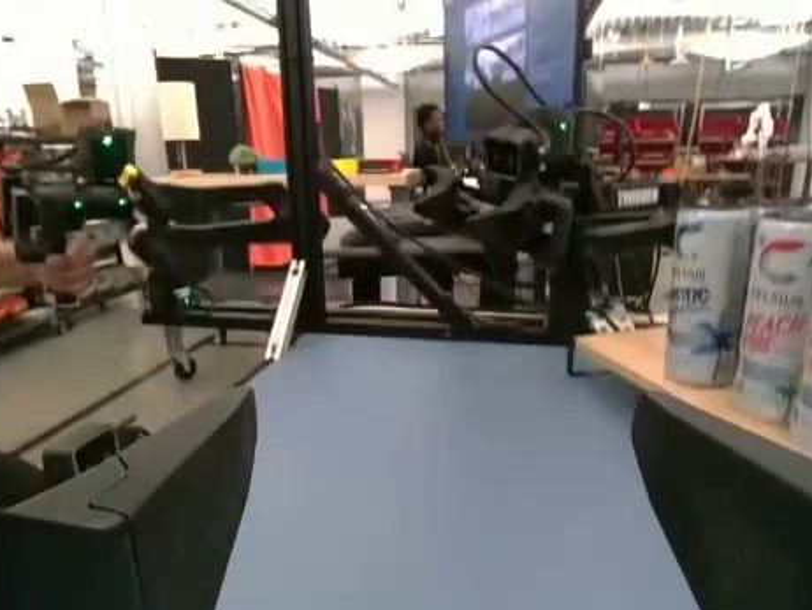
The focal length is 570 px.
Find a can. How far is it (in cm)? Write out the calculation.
Position in the image: (798, 326)
Edges: (761, 416), (792, 211)
Span in the image = √((792 - 761)² + (416 - 211)²) = 207 px
True span ≈ 15.8 cm
Distance from the camera = focal length · true span / span in the image = 570 · 15.8 / 207 = 43.5 cm
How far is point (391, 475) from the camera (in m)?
0.495
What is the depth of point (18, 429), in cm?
210.8
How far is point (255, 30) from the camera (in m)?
4.255
